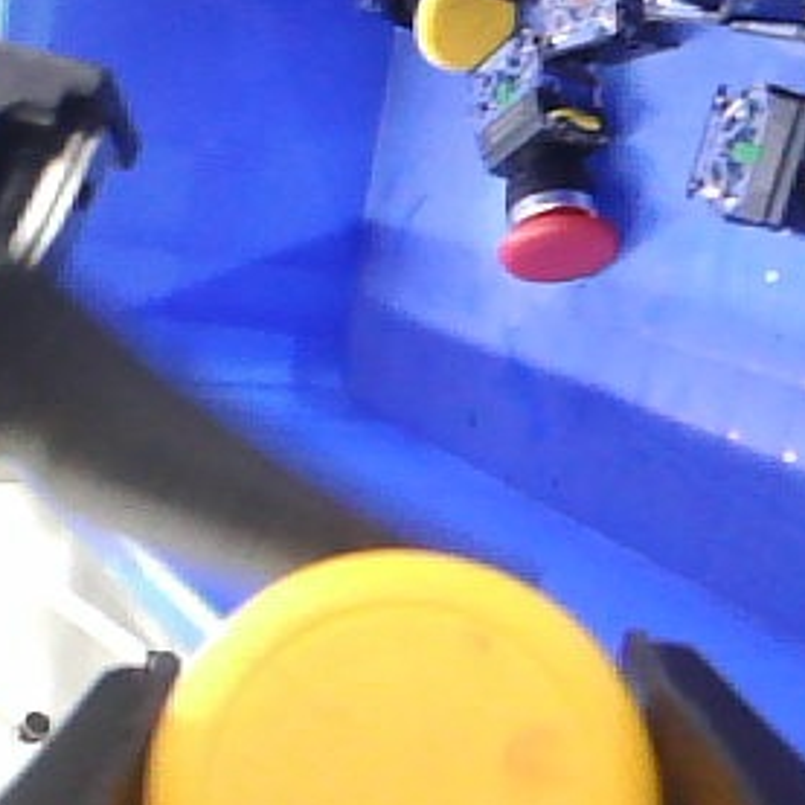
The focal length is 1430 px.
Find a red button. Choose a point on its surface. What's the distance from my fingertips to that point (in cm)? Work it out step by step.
Where the fingertips would meet: pixel (409, 763), depth ~ 11.7 cm
Red button: pixel (559, 245), depth ~ 44.3 cm
Forward = object depth - fingertip depth = 44.3 - 11.7 = 32.6 cm
Right of the fingertips ~ 5.5 cm
Down from the fingertips ~ -7.1 cm
Distance = sqrt(forward**2 + right**2 + down**2) = sqrt(32.6**2 + 5.5**2 + (-7.1)**2) = 33.8 cm
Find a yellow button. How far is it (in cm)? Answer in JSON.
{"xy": [460, 24], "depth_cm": 48.9}
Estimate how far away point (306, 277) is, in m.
0.587
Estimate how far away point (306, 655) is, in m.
0.114
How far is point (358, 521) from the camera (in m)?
0.176
